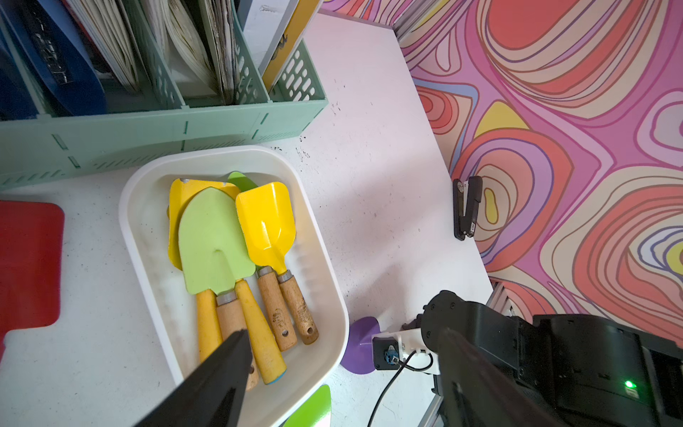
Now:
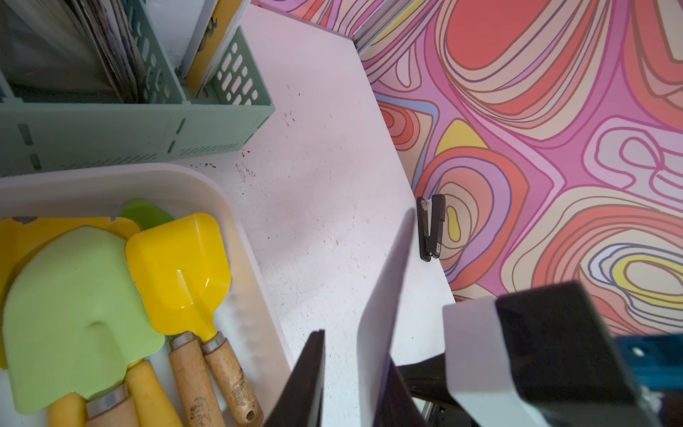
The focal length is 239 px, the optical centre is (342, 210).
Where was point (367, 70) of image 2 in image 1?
[407, 57]
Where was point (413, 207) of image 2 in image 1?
[449, 189]
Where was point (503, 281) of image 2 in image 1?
[542, 264]
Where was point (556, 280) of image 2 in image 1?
[600, 264]
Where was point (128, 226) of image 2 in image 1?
[232, 189]
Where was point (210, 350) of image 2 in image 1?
[283, 280]
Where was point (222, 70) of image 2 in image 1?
[286, 73]
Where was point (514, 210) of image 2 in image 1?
[556, 192]
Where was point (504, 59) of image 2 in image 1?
[550, 37]
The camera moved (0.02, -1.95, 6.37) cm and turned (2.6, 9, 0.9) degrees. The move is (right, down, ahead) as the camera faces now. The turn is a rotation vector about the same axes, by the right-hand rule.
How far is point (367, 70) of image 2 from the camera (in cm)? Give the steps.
Match in image 1: (407, 57)
Lens distortion: small, but non-square pixels can throw off triangulation
Estimated depth ≈ 67.3 cm
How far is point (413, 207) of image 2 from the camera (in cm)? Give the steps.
Match in image 1: (449, 189)
Lens distortion: small
Without the rotation = (449, 189) rotated by (-2.6, -9, -0.9) degrees = (406, 199)
Parallax in y = 199 - 207 = -8 px, too small to triangulate
Estimated depth ≈ 59.8 cm
